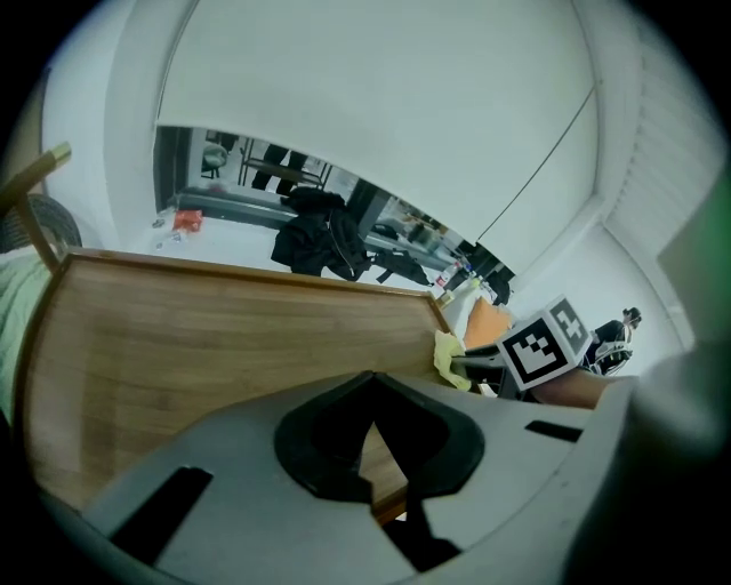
What's the z-distance of the point at column 408, row 278 from the camera? No need to be exact. Tell me briefly.
It's about 101 cm away.
What's the z-distance of the point at column 478, row 178 from the camera? No need to be exact. Tell me briefly.
It's about 71 cm away.
What's the z-distance of the point at column 288, row 219 from the camera? No need to be exact. Tell me briefly.
It's about 72 cm away.
